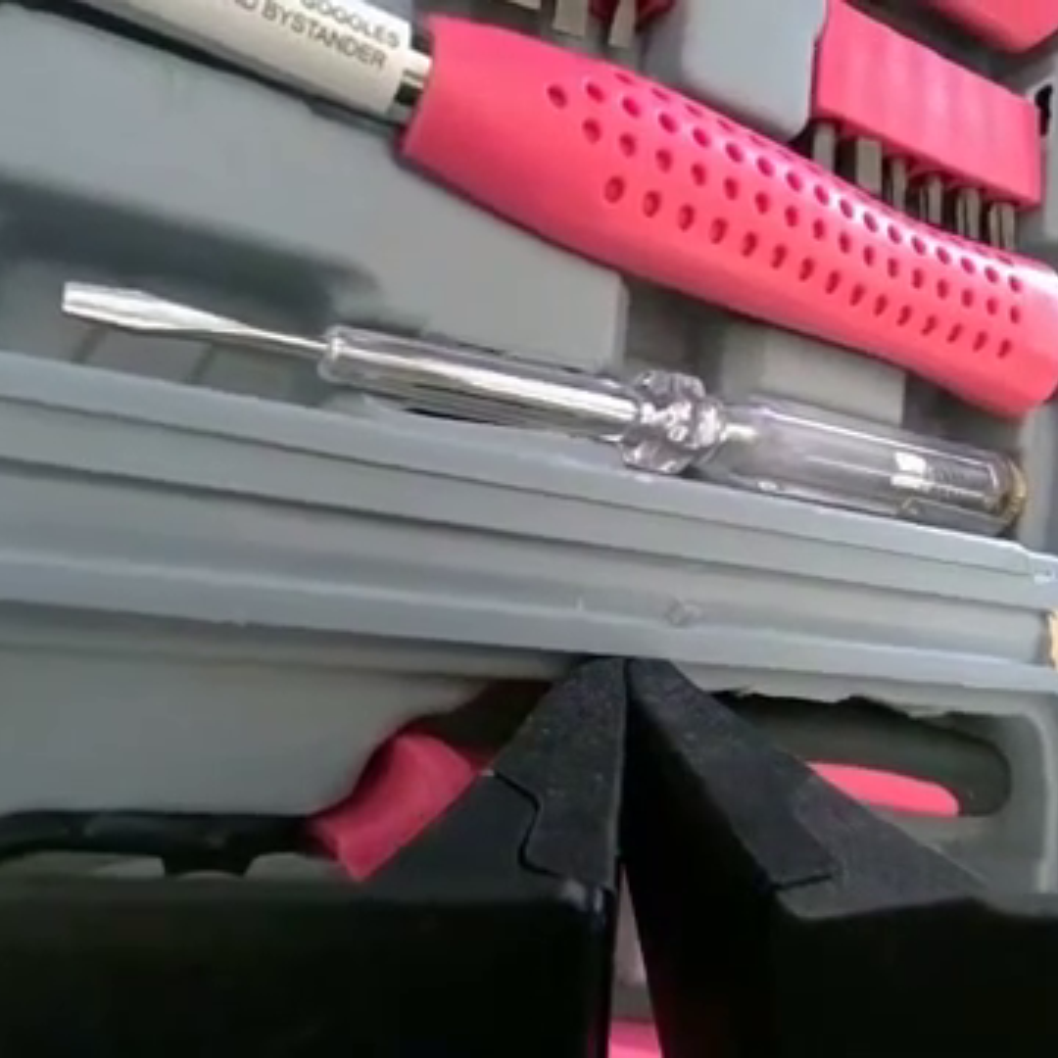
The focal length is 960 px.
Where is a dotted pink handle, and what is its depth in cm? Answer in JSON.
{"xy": [615, 166], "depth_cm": 10.5}
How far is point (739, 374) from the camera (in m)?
0.12
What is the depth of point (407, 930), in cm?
3.5
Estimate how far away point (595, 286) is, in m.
0.11
